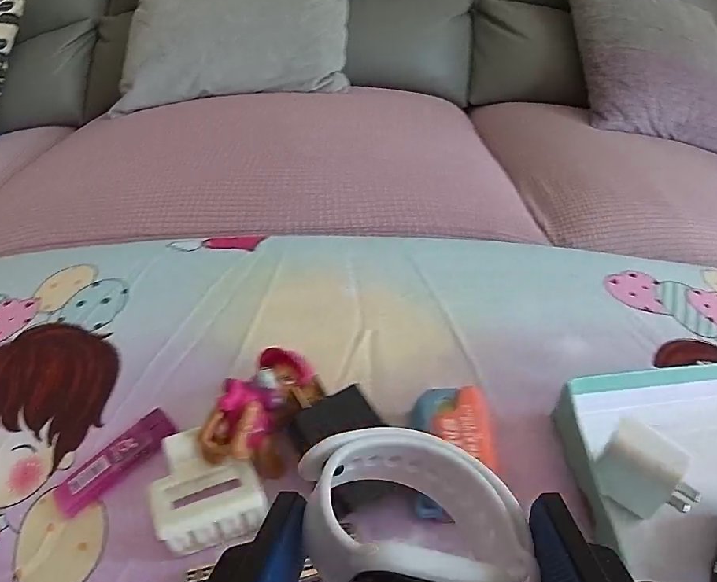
Please report the distance between the lens and point (x=300, y=315). Report lengths in cm.
About 31.8 centimetres
depth from camera for the white silicone smartwatch located at (x=417, y=531)
Report lengths in cm.
About 20.6 centimetres
